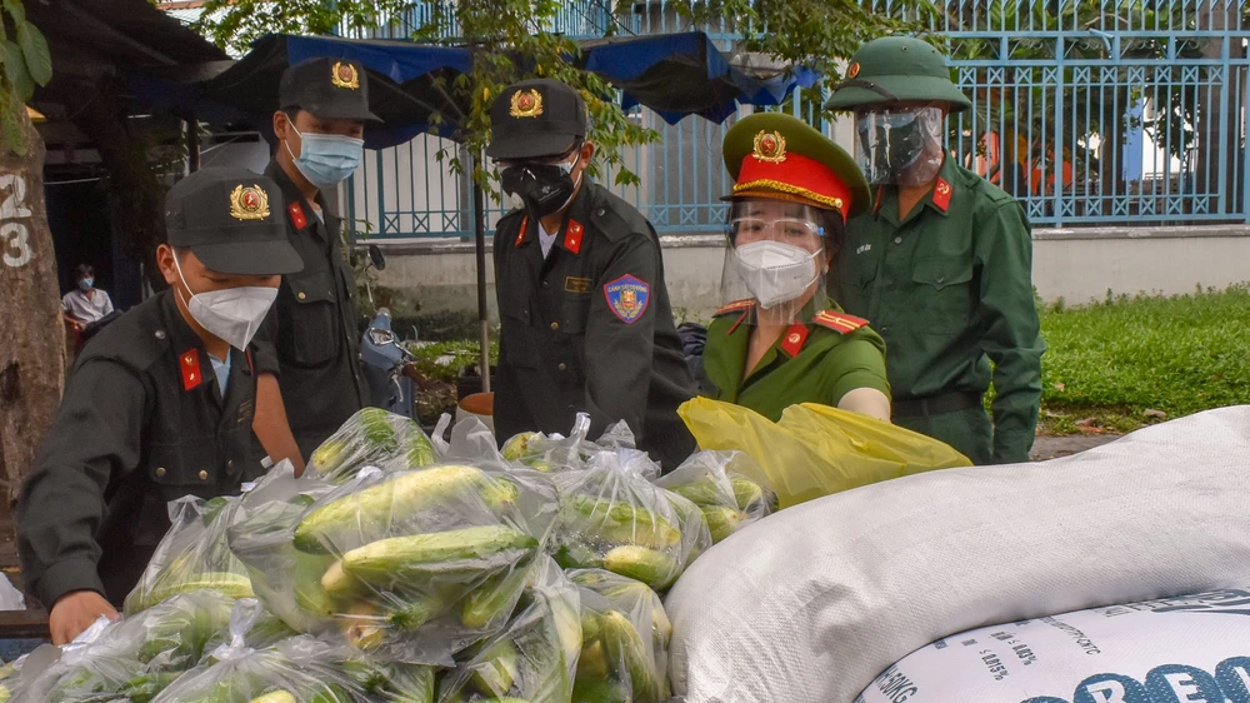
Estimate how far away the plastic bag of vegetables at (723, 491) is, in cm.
164.6
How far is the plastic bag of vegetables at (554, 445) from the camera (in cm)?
171.1
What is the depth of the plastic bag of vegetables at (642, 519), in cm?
142.8
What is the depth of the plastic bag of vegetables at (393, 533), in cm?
113.1
